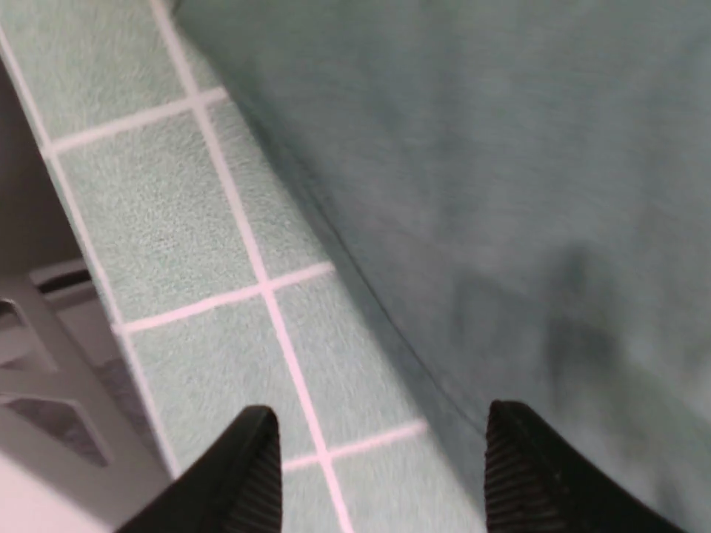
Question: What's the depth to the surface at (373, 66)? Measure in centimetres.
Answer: about 16 centimetres

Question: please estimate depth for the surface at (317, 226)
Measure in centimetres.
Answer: about 17 centimetres

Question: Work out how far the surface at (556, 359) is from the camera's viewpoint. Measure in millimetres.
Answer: about 173 millimetres

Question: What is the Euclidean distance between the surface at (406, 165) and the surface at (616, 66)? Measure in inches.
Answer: about 2 inches

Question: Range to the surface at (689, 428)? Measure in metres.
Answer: about 0.18 metres

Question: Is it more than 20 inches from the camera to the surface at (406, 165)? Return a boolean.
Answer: false

